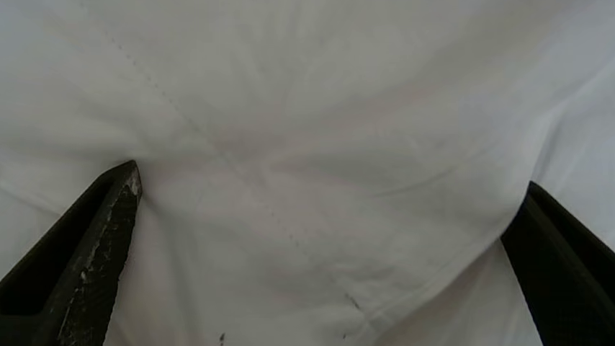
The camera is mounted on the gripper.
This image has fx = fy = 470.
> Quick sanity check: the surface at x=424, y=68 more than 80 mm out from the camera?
yes
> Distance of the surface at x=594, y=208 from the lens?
126 mm
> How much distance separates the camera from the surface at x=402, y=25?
118 mm
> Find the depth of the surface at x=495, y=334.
125 mm
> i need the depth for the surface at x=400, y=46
117 mm
